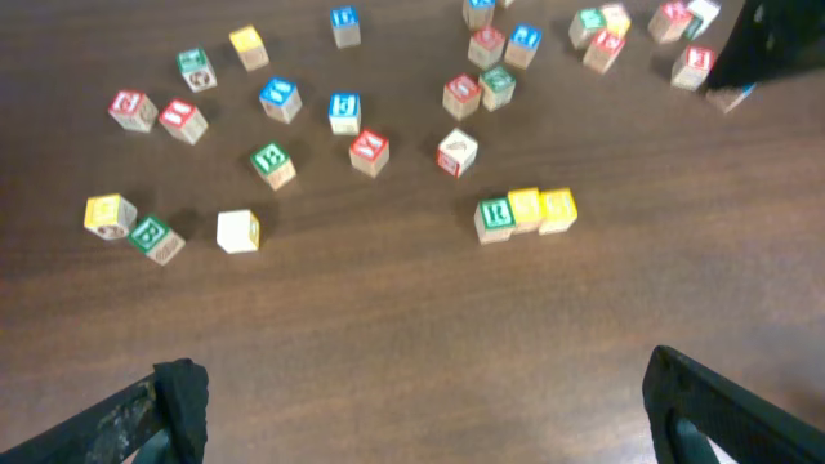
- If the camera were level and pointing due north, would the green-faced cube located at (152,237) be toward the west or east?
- West
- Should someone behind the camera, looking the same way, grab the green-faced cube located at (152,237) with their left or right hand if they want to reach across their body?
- Right
